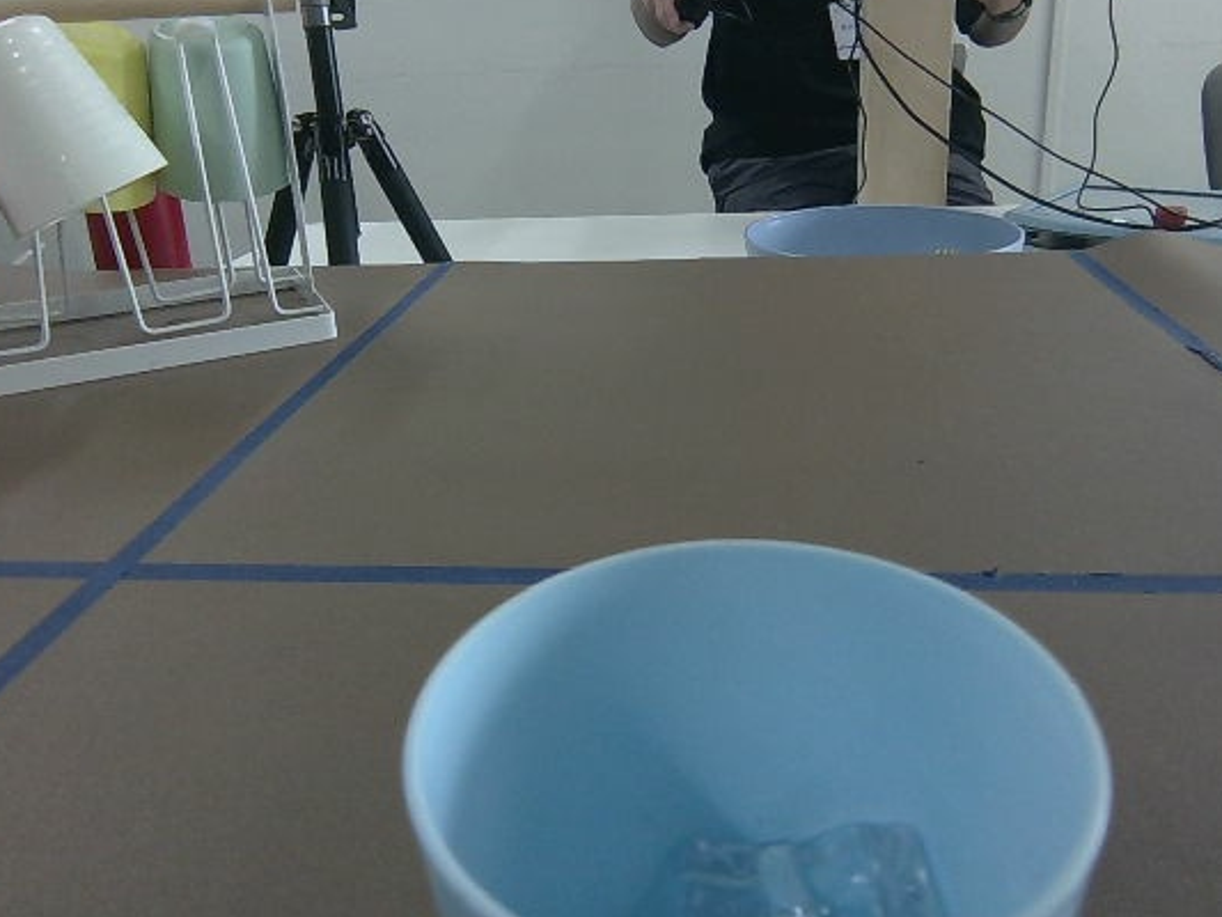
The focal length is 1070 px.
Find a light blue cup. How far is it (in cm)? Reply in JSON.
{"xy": [760, 691], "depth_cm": 16.1}
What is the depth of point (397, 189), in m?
0.90
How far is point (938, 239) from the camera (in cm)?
82.8
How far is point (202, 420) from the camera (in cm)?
45.4
